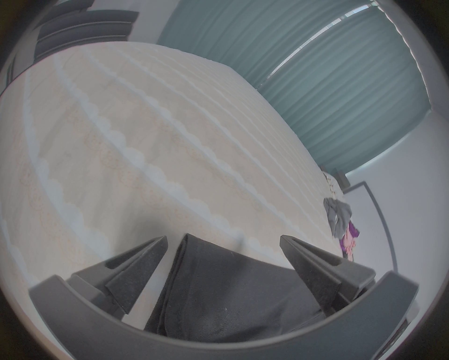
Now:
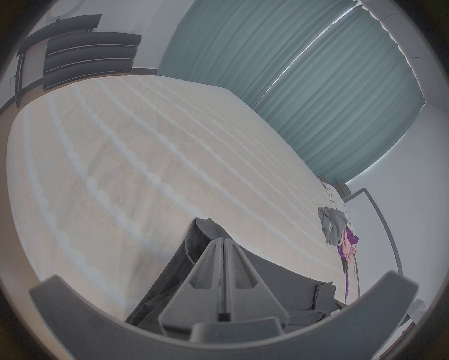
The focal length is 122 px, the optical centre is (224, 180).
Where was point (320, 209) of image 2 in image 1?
[326, 200]
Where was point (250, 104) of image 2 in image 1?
[253, 85]
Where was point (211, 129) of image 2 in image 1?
[217, 99]
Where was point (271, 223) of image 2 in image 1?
[289, 219]
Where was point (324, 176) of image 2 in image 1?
[325, 166]
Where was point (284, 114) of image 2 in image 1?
[289, 98]
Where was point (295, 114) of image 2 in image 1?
[301, 100]
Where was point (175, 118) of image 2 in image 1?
[171, 81]
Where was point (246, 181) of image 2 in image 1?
[261, 166]
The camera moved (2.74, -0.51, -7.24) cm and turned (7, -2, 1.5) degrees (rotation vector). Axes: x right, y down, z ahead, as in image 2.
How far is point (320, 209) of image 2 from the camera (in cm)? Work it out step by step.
Same point in image 1: (326, 200)
Lens distortion: too large to triangulate
Estimated depth ≈ 56.5 cm
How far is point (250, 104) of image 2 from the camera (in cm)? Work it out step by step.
Same point in image 1: (253, 85)
Lens distortion: too large to triangulate
Estimated depth ≈ 133.6 cm
